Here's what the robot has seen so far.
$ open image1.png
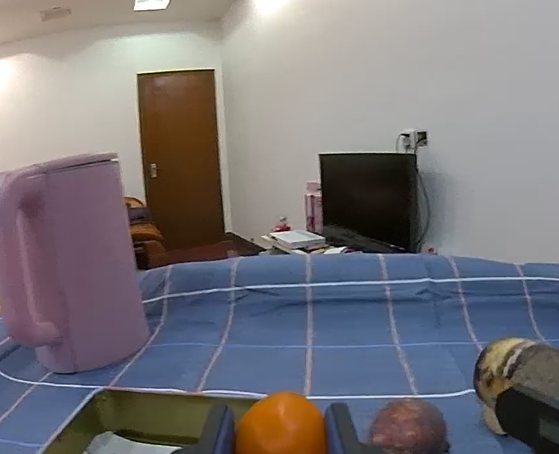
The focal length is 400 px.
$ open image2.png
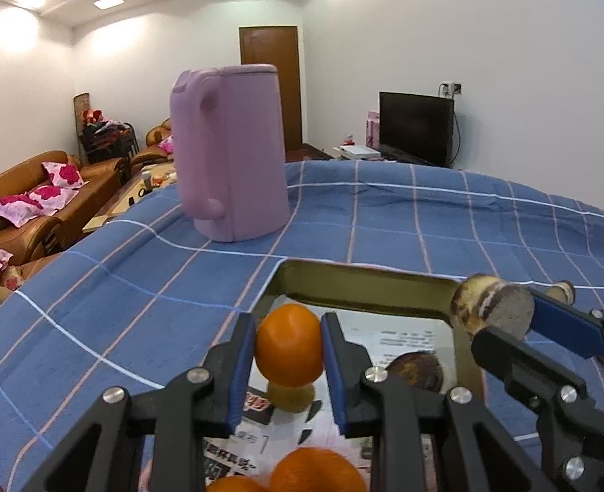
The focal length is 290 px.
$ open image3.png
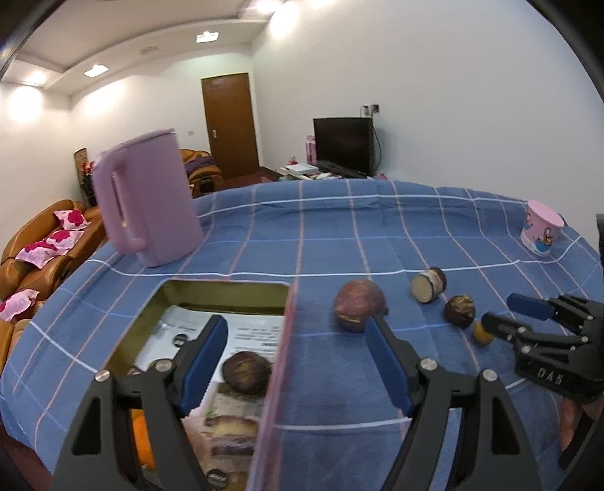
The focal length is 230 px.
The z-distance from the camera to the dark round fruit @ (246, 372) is 15.5 centimeters.
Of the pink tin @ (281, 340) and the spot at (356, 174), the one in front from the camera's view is the pink tin @ (281, 340).
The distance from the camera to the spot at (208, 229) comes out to 43.0 centimeters.
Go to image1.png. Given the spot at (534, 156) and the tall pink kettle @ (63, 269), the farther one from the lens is the spot at (534, 156).
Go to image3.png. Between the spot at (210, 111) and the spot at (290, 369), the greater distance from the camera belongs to the spot at (210, 111).
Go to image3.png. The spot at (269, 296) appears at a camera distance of 22.3 centimeters.
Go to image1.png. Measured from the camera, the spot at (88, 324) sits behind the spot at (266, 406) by 23.8 centimeters.
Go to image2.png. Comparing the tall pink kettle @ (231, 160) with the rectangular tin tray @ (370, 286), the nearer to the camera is the rectangular tin tray.
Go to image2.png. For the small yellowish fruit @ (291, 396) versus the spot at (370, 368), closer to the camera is the spot at (370, 368).
